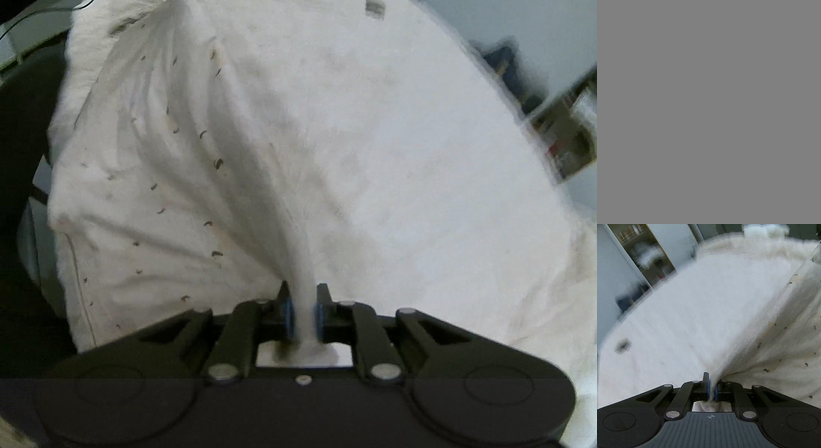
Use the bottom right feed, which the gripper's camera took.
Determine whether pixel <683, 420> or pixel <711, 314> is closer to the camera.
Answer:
pixel <683, 420>
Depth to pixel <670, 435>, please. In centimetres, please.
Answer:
4.2
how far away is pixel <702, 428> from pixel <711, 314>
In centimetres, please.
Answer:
39.4
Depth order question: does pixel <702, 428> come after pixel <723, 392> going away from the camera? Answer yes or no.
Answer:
no
